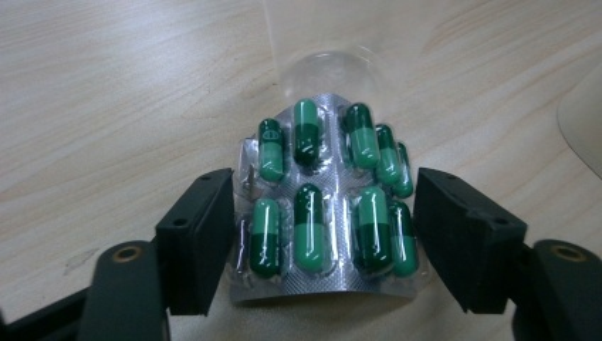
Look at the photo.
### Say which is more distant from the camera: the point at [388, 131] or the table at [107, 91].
the table at [107, 91]

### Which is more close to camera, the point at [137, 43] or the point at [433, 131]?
the point at [433, 131]

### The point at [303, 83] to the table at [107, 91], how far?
~8.6 cm

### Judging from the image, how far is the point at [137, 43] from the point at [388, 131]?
~12.9 cm

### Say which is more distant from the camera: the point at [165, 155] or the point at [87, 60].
the point at [87, 60]

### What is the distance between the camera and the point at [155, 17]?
~15.7 cm

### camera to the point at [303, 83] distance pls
~13.7 cm

